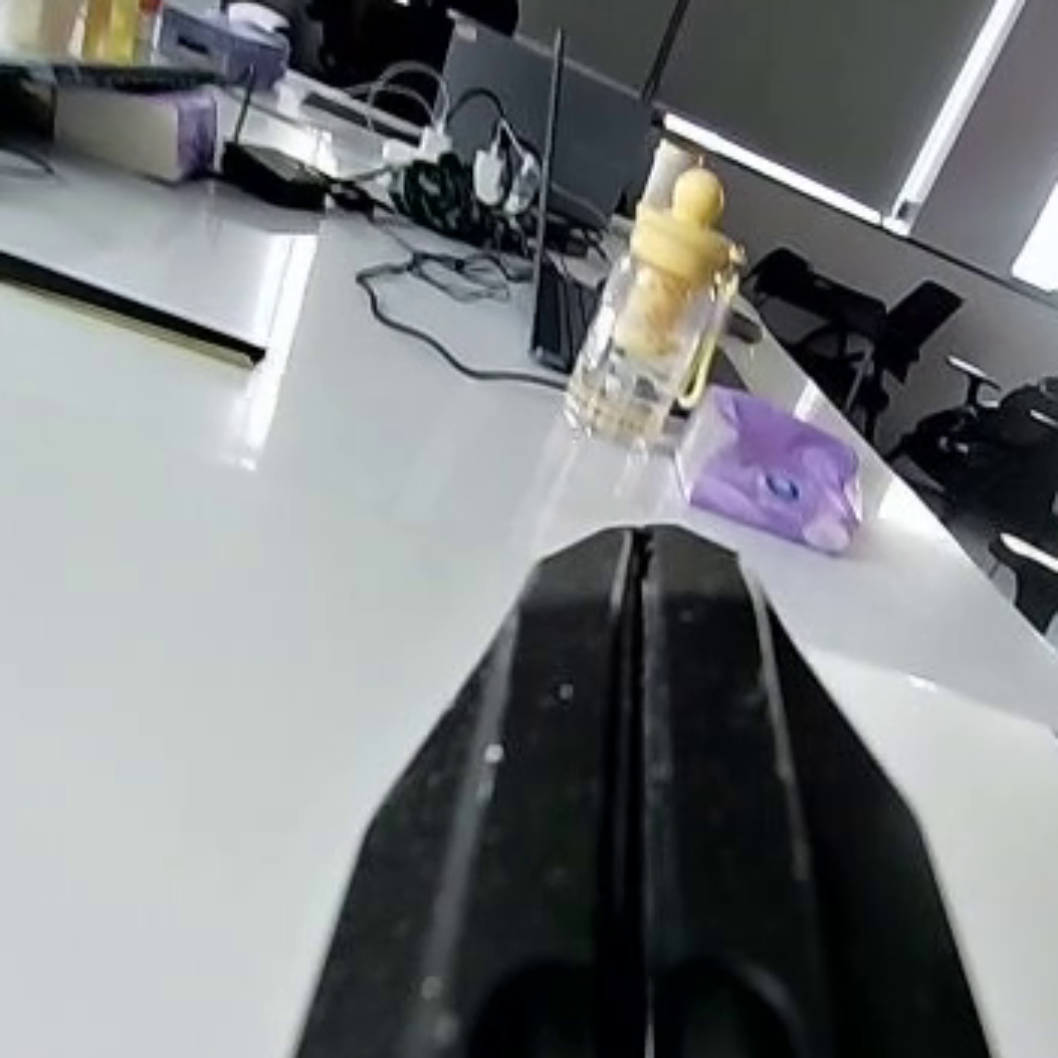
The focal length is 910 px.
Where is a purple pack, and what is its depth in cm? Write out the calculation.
Position in the image: (764, 468)
Edges: (686, 436), (861, 503)
Apparent size = sqrt((861 - 686)^2 + (503 - 436)^2) = 187 px
True size: about 12.8 cm
Distance from the camera = focal length * true size / apparent size = 910 * 12.8 / 187 = 62.3 cm
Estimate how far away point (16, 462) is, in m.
0.346
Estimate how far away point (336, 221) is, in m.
0.882
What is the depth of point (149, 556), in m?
0.330
